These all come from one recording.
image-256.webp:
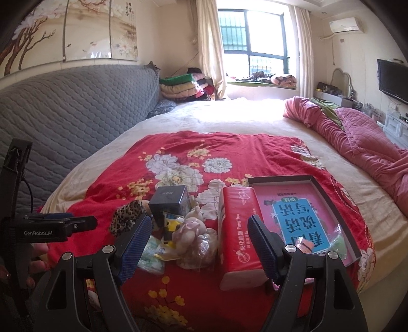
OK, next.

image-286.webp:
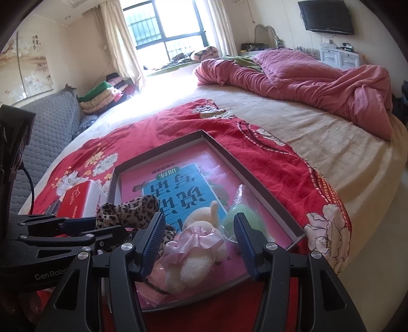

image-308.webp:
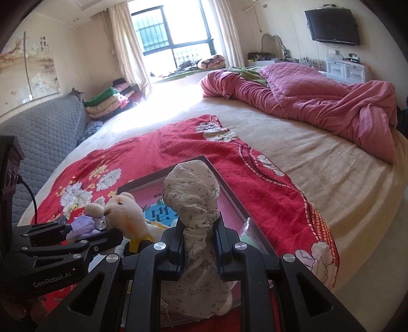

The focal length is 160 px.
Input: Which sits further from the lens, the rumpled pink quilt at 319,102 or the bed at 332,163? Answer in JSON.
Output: {"answer": "rumpled pink quilt"}
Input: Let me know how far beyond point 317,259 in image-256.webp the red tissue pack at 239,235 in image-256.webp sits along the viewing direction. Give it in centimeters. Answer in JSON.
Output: {"answer_cm": 16}
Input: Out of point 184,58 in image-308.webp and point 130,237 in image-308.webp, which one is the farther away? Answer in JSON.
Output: {"answer": "point 184,58 in image-308.webp"}
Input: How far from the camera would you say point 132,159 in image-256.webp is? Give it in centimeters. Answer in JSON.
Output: {"answer_cm": 63}
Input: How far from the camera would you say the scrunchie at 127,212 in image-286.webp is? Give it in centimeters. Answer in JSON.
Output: {"answer_cm": 16}
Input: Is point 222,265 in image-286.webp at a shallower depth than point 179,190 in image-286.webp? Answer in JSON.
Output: {"answer": true}
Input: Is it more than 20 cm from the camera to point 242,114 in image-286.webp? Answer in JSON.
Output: {"answer": true}
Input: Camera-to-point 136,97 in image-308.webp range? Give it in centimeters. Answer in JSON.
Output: {"answer_cm": 207}
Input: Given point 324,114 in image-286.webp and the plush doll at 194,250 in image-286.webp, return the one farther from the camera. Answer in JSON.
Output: {"answer": "point 324,114 in image-286.webp"}
